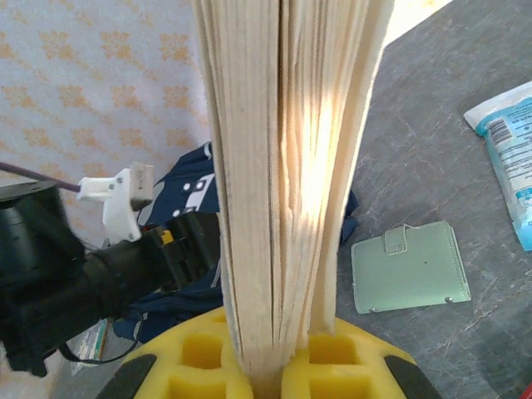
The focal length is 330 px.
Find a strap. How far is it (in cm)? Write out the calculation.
Pixel: (396, 236)
Edge pixels: (384, 241), (405, 239)
Apparent size = √((405 - 384)² + (241 - 239)²) = 21 px
True size ≈ 2.1 cm
Depth = focal length · true size / apparent size = 330 · 2.1 / 21 = 33.0 cm
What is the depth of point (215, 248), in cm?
31.9
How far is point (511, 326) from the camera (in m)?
0.257
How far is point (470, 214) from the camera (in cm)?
32.0
